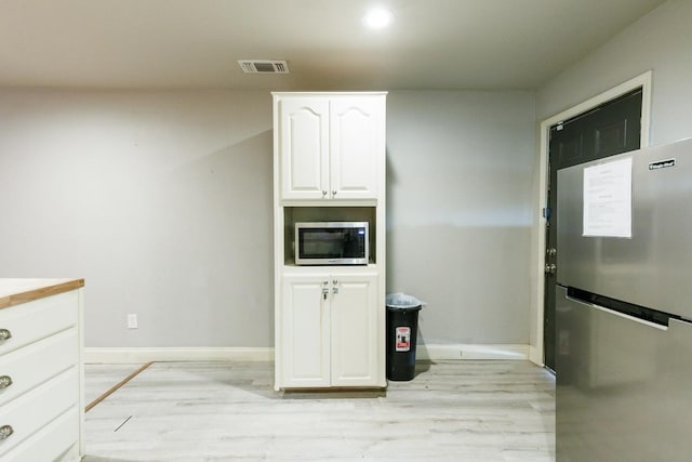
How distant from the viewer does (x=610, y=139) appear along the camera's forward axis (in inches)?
83.7

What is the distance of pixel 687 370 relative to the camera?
1.00 m

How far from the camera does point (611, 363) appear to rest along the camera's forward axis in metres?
1.25

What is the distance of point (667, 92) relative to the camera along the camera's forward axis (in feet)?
5.67

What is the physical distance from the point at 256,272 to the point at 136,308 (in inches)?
45.0

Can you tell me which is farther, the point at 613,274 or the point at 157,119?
the point at 157,119

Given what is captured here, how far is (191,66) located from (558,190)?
8.58ft

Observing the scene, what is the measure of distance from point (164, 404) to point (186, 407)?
0.17 meters

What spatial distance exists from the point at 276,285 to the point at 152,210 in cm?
152

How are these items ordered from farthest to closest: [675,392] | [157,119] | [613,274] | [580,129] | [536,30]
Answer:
[157,119]
[580,129]
[536,30]
[613,274]
[675,392]

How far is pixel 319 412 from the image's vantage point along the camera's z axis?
7.16 feet

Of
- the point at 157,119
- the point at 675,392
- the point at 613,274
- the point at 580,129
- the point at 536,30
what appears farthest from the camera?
the point at 157,119

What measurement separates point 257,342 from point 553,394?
7.99 ft

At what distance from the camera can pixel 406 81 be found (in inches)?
109

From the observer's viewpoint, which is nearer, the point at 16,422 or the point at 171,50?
the point at 16,422

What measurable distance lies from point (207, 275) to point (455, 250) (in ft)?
7.54

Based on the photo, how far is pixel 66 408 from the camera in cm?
160

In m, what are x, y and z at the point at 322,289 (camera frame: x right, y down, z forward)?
(-0.17, 0.42, 2.32)

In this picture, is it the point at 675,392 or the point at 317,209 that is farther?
the point at 317,209

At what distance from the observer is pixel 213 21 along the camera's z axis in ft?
6.30

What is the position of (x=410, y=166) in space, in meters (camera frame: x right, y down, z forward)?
(0.59, -0.59, 2.98)

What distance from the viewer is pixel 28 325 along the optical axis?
4.63 ft

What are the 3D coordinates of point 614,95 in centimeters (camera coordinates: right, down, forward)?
(170, -86, 206)
